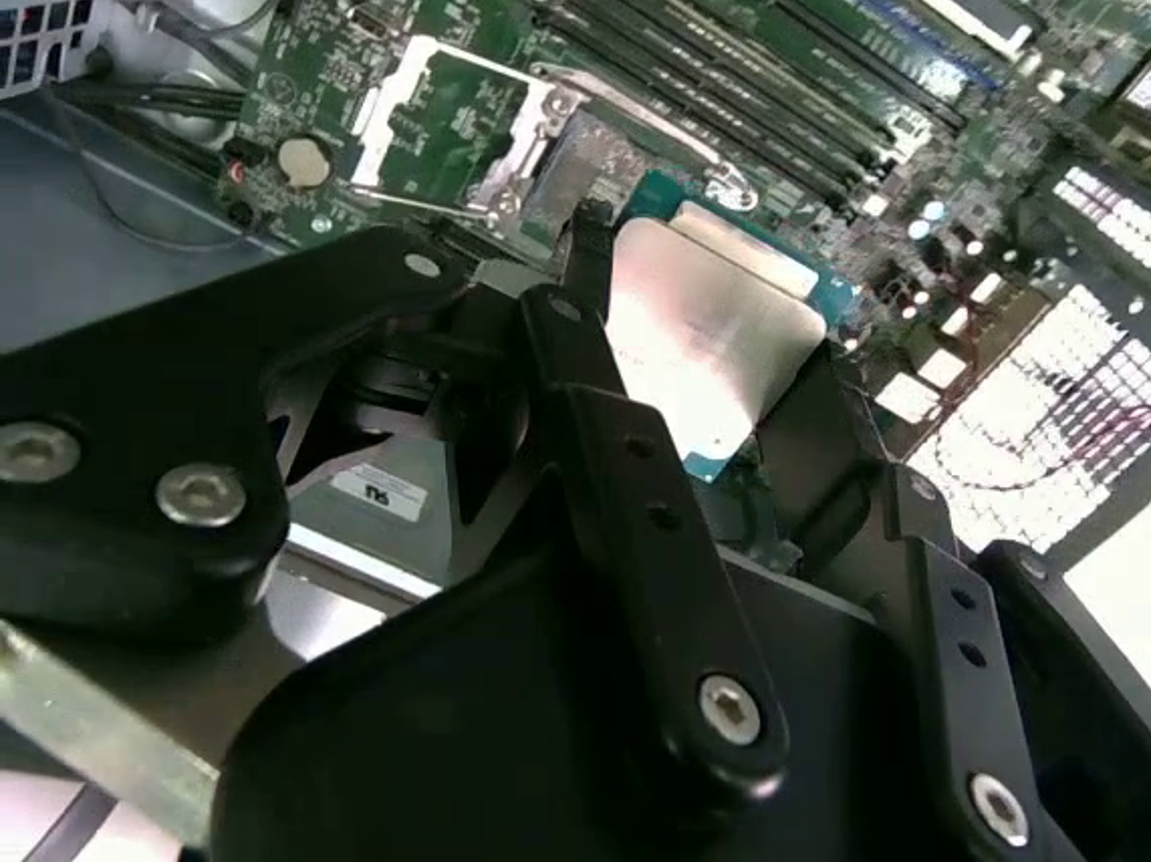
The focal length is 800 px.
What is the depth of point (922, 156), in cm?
31.5
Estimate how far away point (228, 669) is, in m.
0.062
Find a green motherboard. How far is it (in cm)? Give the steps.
Pixel: (839, 65)
Edge pixels: (250, 94), (1115, 94)
Size in pixels = 1115 − 250 = 865 px
Physical size ≈ 33.4 cm
Distance from the camera = focal length × physical size / size in pixels = 800 × 33.4 / 865 = 30.9 cm
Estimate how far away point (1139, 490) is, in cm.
22.0
